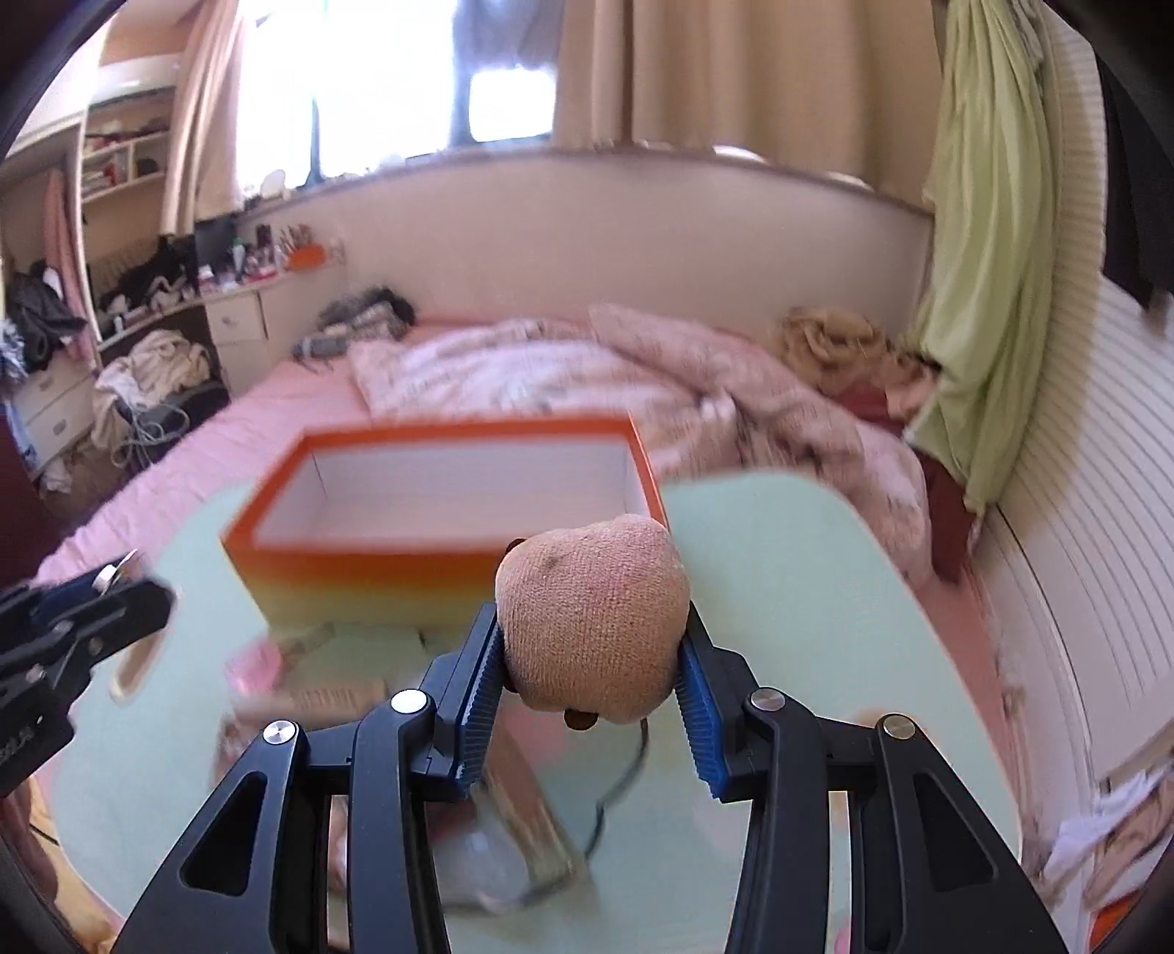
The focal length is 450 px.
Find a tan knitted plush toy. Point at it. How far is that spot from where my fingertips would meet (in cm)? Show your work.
Where the fingertips would meet: at (592, 623), depth ≈ 12.9 cm
Tan knitted plush toy: at (593, 604), depth ≈ 9.6 cm
Forward = object depth - fingertip depth = 9.6 - 12.9 = -3.3 cm
Right of the fingertips ≈ 0.0 cm
Down from the fingertips ≈ -1.4 cm
Total distance = √(forward² + right² + down²) = √((-3.3)² + 0.0² + (-1.4)²) = 3.6 cm
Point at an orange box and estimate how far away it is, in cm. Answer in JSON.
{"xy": [397, 525], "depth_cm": 30.1}
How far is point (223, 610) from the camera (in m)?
0.226
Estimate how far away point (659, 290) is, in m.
1.156
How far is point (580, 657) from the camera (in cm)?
9.3
